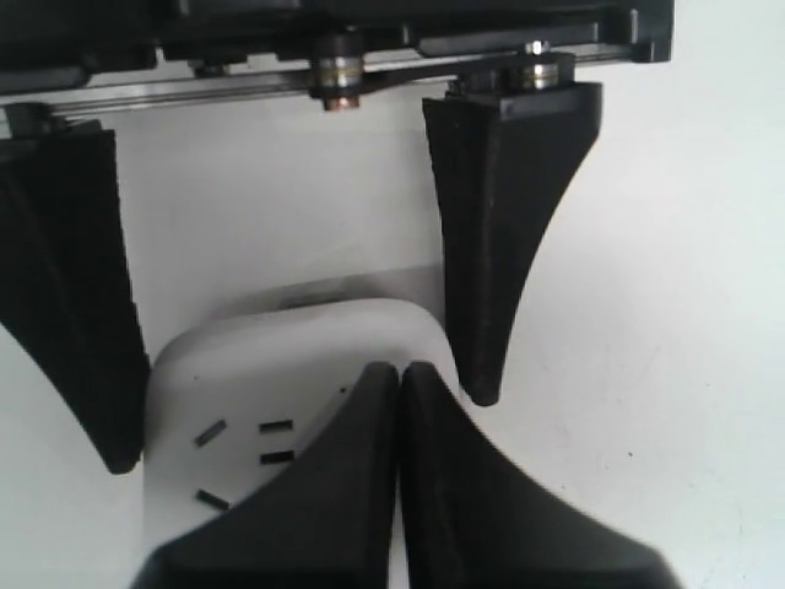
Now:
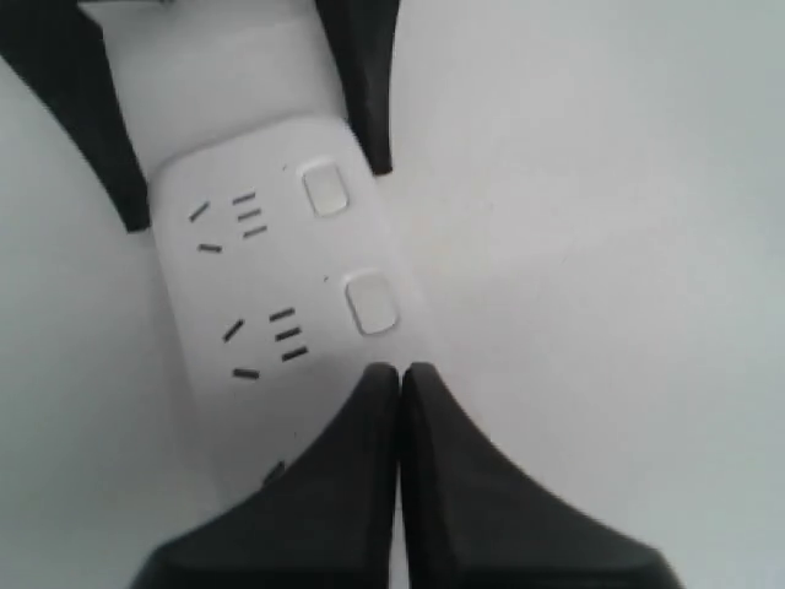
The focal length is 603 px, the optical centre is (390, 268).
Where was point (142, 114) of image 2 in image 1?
[161, 229]
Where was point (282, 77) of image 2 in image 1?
[353, 204]
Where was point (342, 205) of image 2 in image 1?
hidden
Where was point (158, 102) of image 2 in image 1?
[184, 214]
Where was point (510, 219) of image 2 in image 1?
[650, 490]
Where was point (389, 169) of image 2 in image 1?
[488, 399]
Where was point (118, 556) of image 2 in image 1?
out of view
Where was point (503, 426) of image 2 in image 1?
out of view
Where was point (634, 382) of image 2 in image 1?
out of view
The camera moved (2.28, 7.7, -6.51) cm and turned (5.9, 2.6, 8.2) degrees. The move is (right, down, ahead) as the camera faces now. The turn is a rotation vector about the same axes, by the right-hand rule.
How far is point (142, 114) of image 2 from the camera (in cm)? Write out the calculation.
Same point in image 1: (161, 229)
Lens distortion: small
Corrected for the turn = (161, 229) rotated by (-5.9, -2.6, -8.2) degrees = (130, 327)
Shift in y = 327 − 114 = 213 px
Pixels from centre = 327 − 268 = 59 px
Depth = (focal length × move down − pixels from centre × move ahead) ÷ shift = (603 × 7.7 − 59 × (-6.51)) ÷ 213 = (4643.1 − (-384.09)) ÷ 213 = 5027.19 ÷ 213 = 23.6 cm
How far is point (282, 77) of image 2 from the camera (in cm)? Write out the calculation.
Same point in image 1: (353, 204)
Lens distortion: small
Corrected for the turn = (353, 204) rotated by (-5.9, -2.6, -8.2) degrees = (321, 274)
Shift in y = 274 − 77 = 197 px
Pixels from centre = 274 − 268 = 6 px
Depth = (focal length × move down − pixels from centre × move ahead) ÷ shift = (603 × 7.7 − 6 × (-6.51)) ÷ 197 = (4643.1 − (-39.06)) ÷ 197 = 4682.16 ÷ 197 = 23.8 cm
